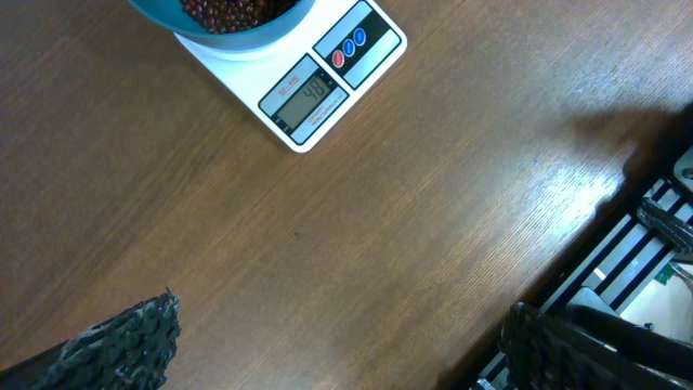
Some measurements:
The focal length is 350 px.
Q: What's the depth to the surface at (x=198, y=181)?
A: 34.1 centimeters.
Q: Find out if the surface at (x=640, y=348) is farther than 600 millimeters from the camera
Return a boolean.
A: False
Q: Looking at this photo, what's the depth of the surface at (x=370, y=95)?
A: 34.6 centimeters.
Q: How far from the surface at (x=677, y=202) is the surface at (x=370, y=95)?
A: 31.3 centimeters.
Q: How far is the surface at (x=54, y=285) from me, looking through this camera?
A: 33.6 centimeters.
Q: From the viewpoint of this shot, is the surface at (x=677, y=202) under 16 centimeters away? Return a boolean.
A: False
